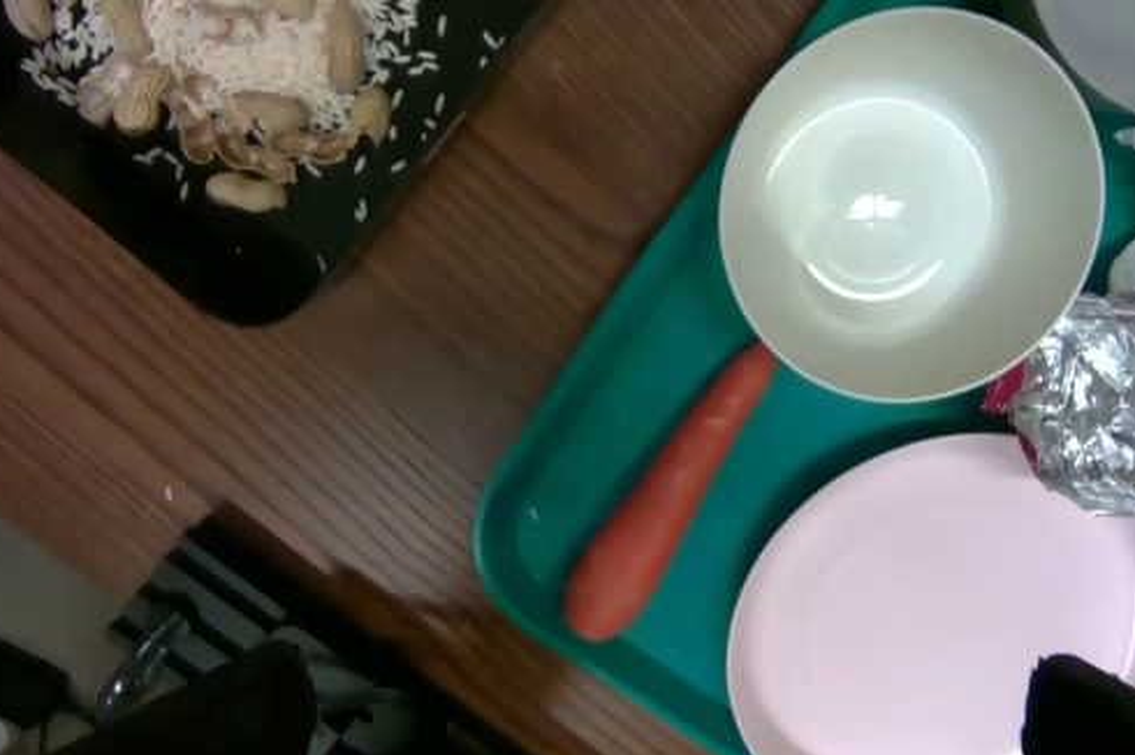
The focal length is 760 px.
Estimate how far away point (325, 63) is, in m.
0.253
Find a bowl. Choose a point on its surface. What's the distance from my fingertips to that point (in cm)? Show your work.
Where the fingertips would meet: at (664, 684), depth ≈ 9.5 cm
Bowl: at (913, 181), depth ≈ 27.1 cm
Ahead = object depth − fingertip depth = 27.1 − 9.5 = 17.6 cm
Right of the fingertips ≈ 8.8 cm
Down from the fingertips ≈ -11.9 cm
Straight-line distance = √(ahead² + right² + down²) = √(17.6² + 8.8² + (-11.9)²) = 23.0 cm
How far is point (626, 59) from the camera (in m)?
0.267
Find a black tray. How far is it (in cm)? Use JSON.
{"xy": [249, 265], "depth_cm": 28.0}
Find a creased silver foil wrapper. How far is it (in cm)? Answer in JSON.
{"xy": [1124, 406], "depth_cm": 25.2}
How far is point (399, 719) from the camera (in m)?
0.301
